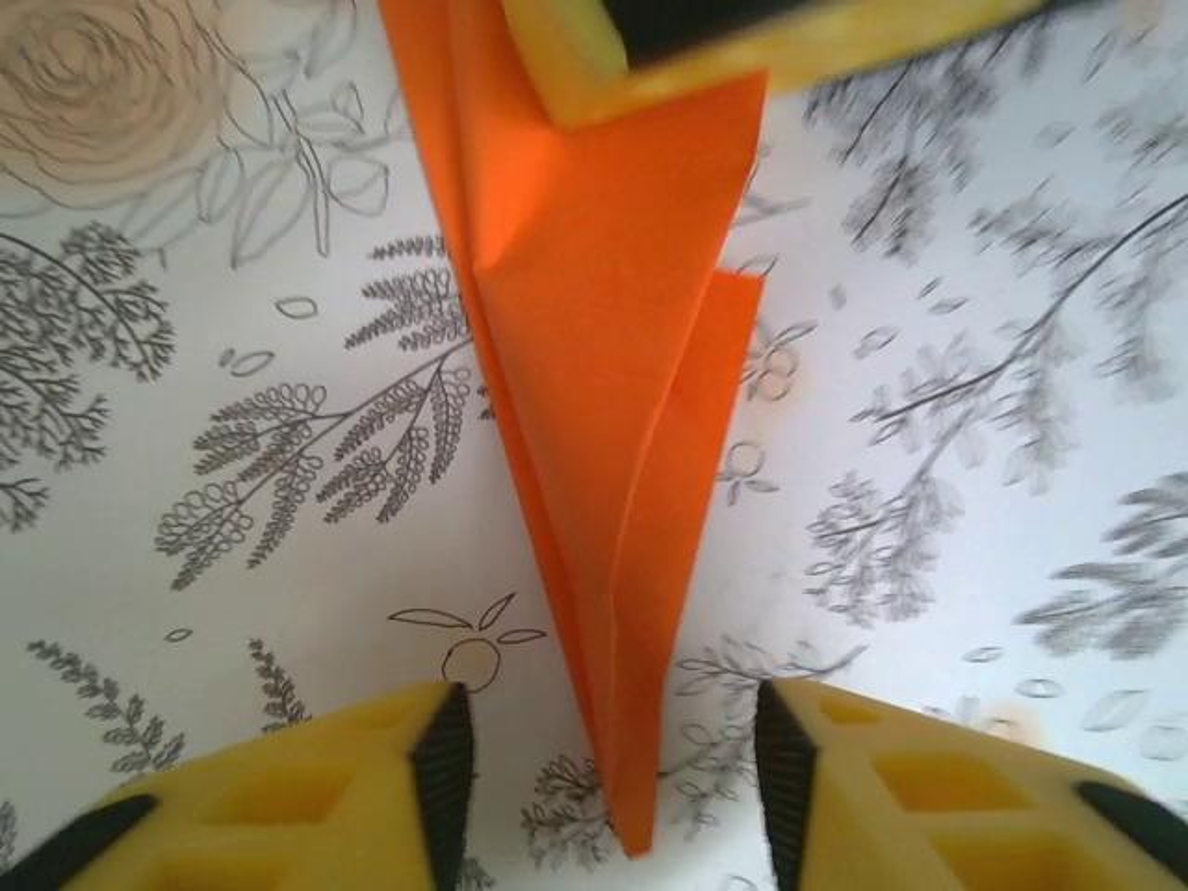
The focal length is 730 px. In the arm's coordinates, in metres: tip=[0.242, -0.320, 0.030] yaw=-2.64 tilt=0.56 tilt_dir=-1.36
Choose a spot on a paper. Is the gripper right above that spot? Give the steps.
Paper: at (914, 240)
Going straight down, the gripper lands at: (599, 687)
Error right in the picture ≈ 0.055 m
Error up in the picture ≈ 0.070 m
Picture right, in the arm's axes = (cos(yaw), sin(yaw)) = (cos(-2.64), sin(-2.64)) = (-0.877, -0.481)
Picture up, in the arm's axes = (-sin(yaw), cos(yaw)) = (0.481, -0.877)
Move = error right × picture right + error up × picture up = 0.055 × (-0.877, -0.481) + 0.070 × (0.481, -0.877) = (-0.015, -0.088) m
New position = tip + move = (0.242, -0.320) + (-0.015, -0.088) = (0.227, -0.408) m
Length of the move = √((-0.015)² + (-0.088)²) = 0.089 m
Lined up (within 0.02 m)? 0.089 ≥ 0.02, so no
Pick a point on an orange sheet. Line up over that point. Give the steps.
Orange sheet: at (587, 232)
Going straight down, the gripper lands at: (599, 687)
Error right in the picture ≈ -0.002 m
Error up in the picture ≈ 0.065 m
Picture right, in the arm's axes = (cos(yaw), sin(yaw)) = (cos(-2.64), sin(-2.64)) = (-0.877, -0.481)
Picture up, in the arm's axes = (-sin(yaw), cos(yaw)) = (0.481, -0.877)
Move = error right × picture right + error up × picture up = -0.002 × (-0.877, -0.481) + 0.065 × (0.481, -0.877) = (0.033, -0.056) m
New position = tip + move = (0.242, -0.320) + (0.033, -0.056) = (0.275, -0.376) m
Length of the move = √(0.033² + (-0.056)²) = 0.065 m
Lined up before the move (within 0.02 m)? 0.065 ≥ 0.02, so no
